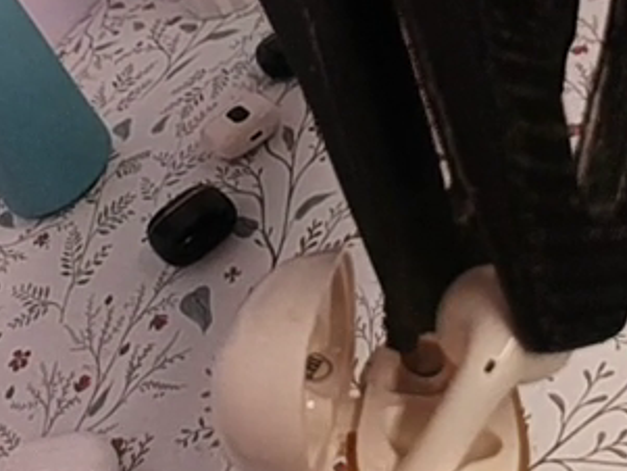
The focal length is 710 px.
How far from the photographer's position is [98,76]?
0.647 m

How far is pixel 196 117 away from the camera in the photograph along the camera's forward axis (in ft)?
1.727

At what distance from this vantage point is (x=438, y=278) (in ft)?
0.282

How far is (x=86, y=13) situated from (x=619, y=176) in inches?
31.97

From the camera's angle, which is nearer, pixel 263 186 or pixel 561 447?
pixel 561 447

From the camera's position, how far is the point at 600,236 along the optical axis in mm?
71

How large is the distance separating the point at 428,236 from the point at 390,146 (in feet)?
0.039

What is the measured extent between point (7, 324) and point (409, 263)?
16.32 inches

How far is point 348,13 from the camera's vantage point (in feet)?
0.261

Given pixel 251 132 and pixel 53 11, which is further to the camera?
pixel 53 11

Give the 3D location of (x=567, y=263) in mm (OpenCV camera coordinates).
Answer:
(26, 3, 70)

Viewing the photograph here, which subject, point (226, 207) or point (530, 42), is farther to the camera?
point (226, 207)

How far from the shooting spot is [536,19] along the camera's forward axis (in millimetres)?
62

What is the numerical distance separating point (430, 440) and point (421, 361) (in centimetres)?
1.3

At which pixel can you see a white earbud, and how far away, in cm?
(473,401), 7.5 cm

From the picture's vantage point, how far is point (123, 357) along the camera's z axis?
0.380 m

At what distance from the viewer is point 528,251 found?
0.221ft

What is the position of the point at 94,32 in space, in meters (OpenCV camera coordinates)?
(-0.243, -0.214, 0.732)
